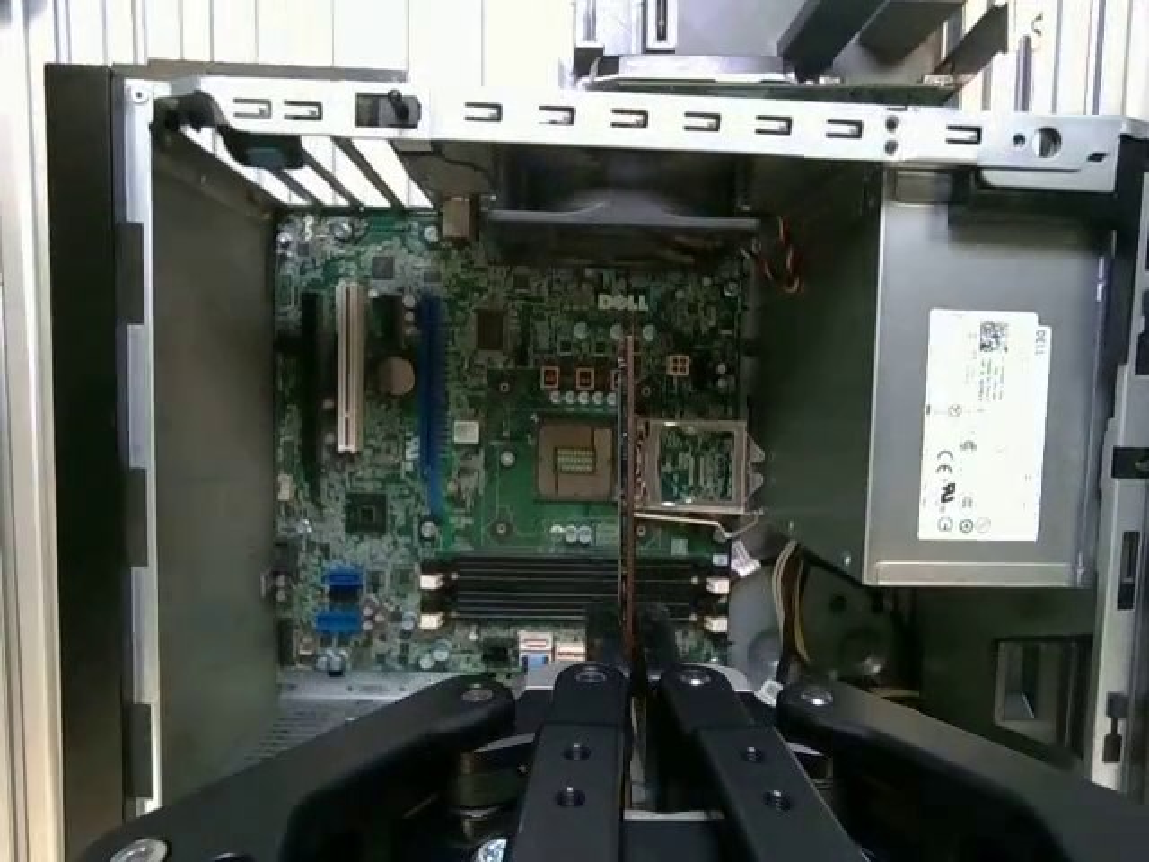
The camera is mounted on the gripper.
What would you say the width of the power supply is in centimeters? 14.2 centimetres
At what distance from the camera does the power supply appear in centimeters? 23.9 centimetres
